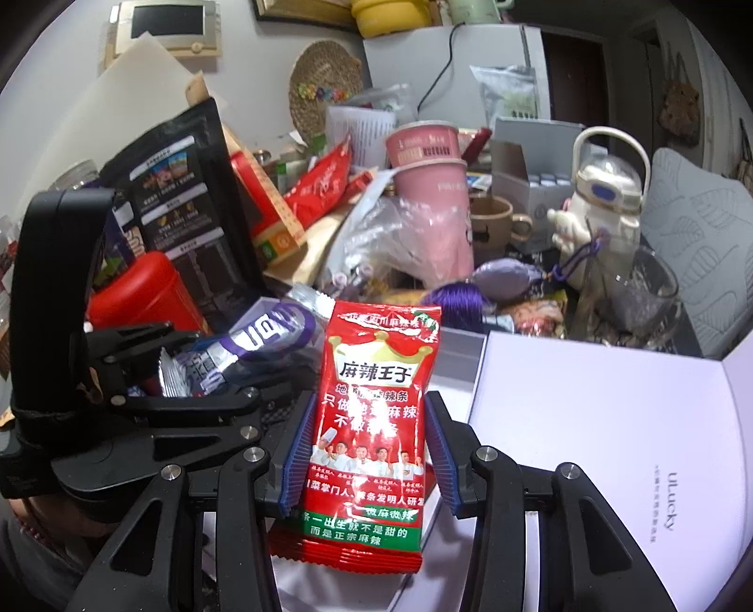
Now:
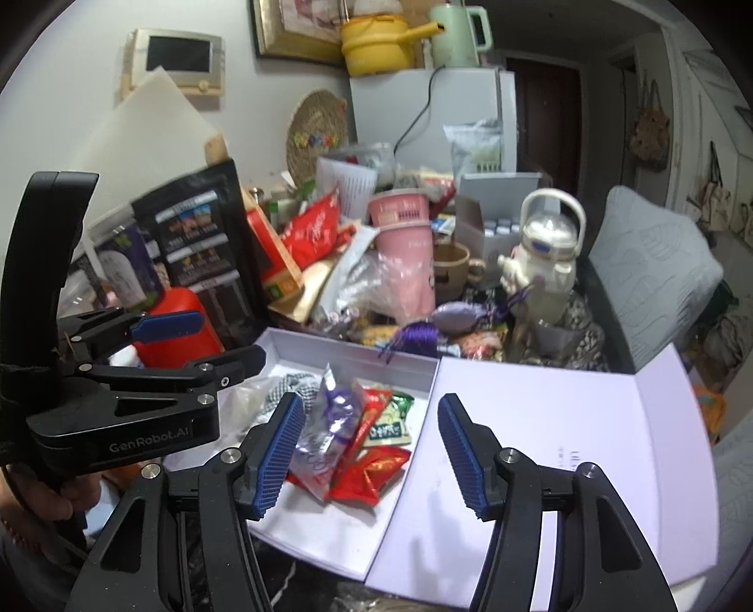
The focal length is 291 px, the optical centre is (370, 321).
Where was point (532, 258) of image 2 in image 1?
[592, 207]
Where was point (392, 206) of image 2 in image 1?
[414, 141]
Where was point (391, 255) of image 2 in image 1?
[416, 200]
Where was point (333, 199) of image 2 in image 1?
[345, 147]
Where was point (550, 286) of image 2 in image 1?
[615, 243]
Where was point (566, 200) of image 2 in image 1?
[627, 140]
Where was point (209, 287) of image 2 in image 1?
[188, 251]
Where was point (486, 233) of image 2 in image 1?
[531, 184]
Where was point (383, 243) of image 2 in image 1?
[406, 186]
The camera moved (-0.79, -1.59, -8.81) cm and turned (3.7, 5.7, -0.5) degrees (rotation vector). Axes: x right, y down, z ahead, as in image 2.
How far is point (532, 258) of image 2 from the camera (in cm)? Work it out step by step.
Same point in image 1: (592, 207)
Lens distortion: too large to triangulate
Estimated depth: about 33.1 cm
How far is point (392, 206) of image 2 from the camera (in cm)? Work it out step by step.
Same point in image 1: (414, 141)
Lens distortion: too large to triangulate
Estimated depth: about 35.0 cm
